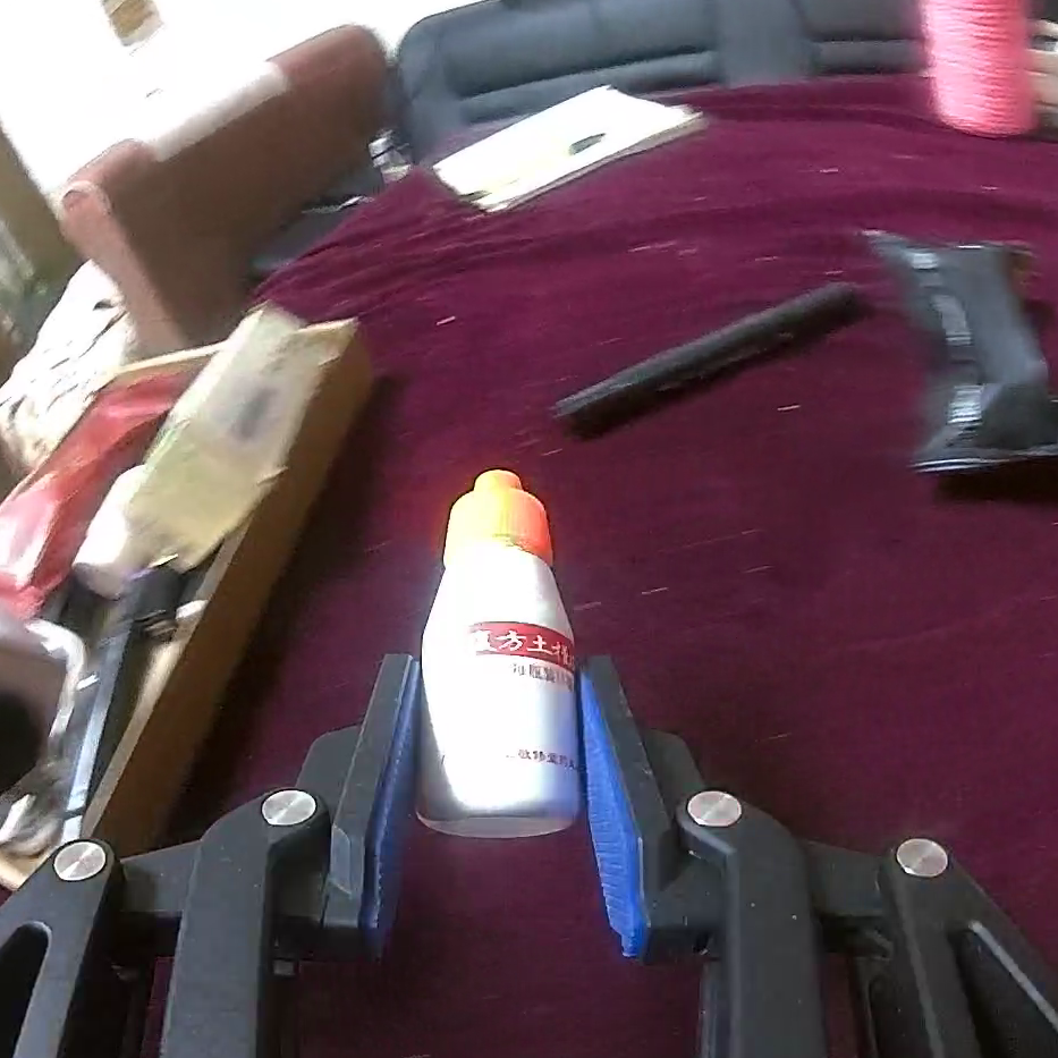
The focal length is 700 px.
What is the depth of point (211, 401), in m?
0.25
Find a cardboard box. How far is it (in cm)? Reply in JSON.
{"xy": [264, 507], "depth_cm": 27.1}
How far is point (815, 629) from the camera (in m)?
0.19
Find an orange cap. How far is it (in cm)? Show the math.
Location: (500, 525)
Edges: (449, 514), (546, 516)
Size in pixels = √((546 − 449)² + (516 − 514)²) = 97 px
Real size ≈ 1.9 cm
Depth = focal length × real size / size in pixels = 700 × 1.9 / 97 = 13.7 cm
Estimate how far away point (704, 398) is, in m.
0.27
